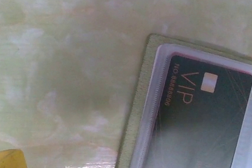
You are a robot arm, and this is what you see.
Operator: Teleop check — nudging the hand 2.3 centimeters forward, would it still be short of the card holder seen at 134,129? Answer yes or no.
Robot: Yes
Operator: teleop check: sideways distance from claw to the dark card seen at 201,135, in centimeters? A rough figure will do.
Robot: right by 4
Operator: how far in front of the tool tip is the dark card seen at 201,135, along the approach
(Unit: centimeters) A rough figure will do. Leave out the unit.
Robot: 4
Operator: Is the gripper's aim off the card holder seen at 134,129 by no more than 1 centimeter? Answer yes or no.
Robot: No
